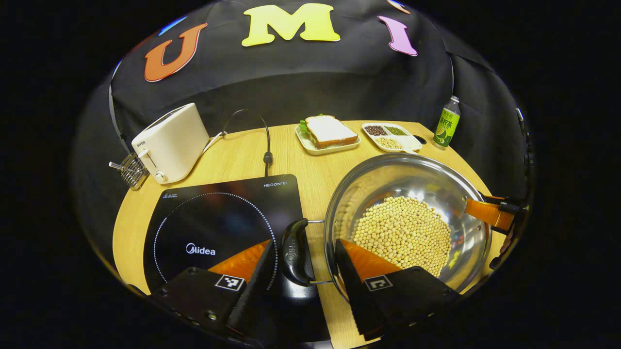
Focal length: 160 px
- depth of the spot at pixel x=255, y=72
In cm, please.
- 37.2 cm
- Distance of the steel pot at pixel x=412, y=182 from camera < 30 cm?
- Yep
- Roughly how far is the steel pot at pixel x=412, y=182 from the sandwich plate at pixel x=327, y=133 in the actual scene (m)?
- 0.207 m
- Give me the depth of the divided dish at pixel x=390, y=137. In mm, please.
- 348 mm
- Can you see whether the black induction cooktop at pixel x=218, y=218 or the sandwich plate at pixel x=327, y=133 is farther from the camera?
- The sandwich plate
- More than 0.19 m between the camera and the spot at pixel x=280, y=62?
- Yep
